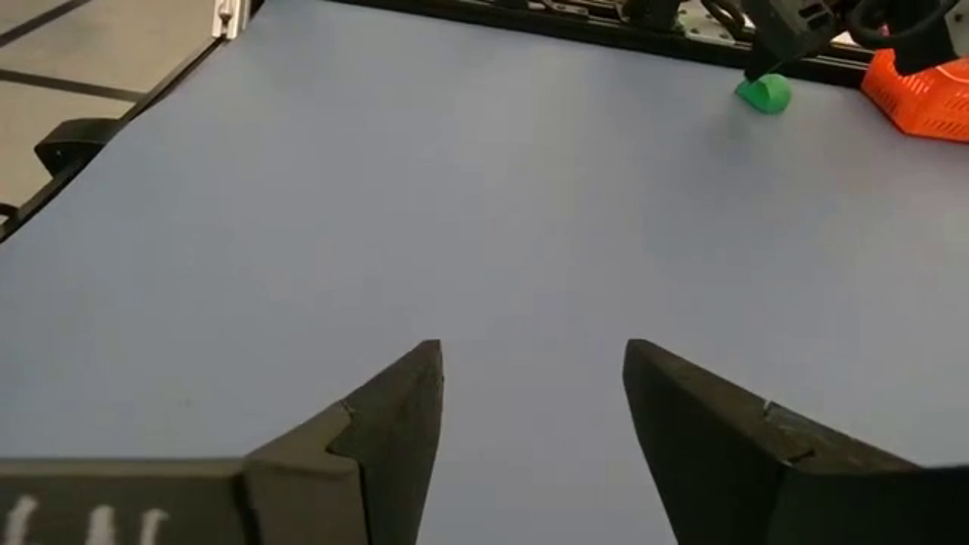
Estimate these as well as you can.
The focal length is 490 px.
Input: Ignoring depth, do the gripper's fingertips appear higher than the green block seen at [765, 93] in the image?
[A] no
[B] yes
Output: [A]
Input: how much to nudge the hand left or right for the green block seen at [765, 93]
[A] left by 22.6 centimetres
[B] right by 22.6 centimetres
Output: [B]
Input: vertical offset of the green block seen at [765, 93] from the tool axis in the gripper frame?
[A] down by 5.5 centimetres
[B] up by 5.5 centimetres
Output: [B]
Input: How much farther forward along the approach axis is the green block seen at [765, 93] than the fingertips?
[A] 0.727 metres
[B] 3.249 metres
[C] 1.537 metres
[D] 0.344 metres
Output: [D]
